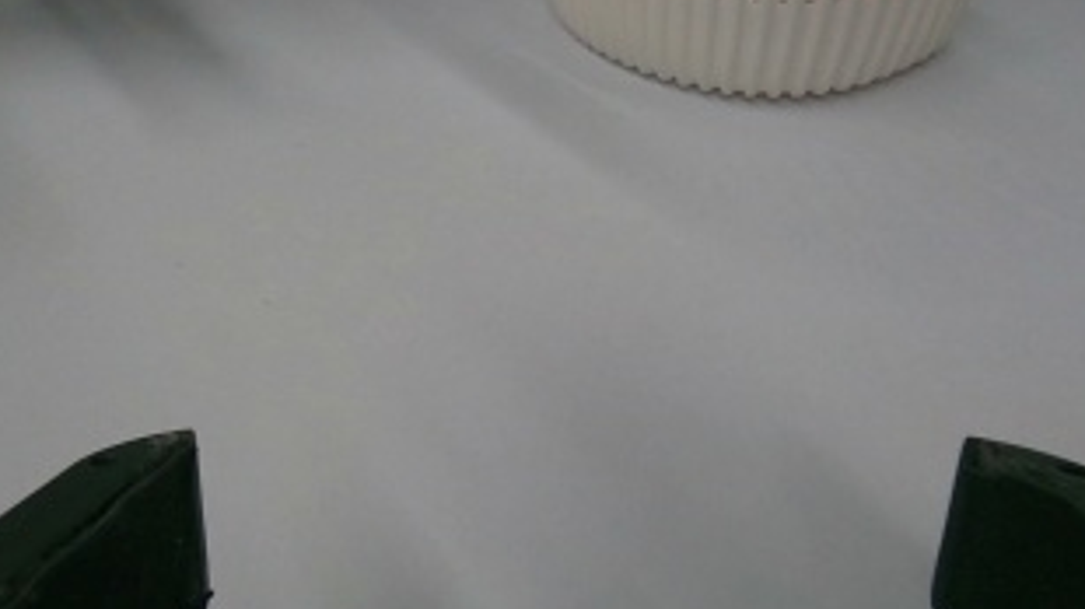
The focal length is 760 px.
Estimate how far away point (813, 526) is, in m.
0.15
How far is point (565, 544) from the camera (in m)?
0.15
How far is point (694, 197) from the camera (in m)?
0.21
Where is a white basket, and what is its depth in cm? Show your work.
Location: (775, 40)
Edges: (579, 38), (946, 38)
Size in pixels = 946 - 579 = 367 px
True size ≈ 11.5 cm
Depth = focal length * true size / size in pixels = 760 * 11.5 / 367 = 23.8 cm
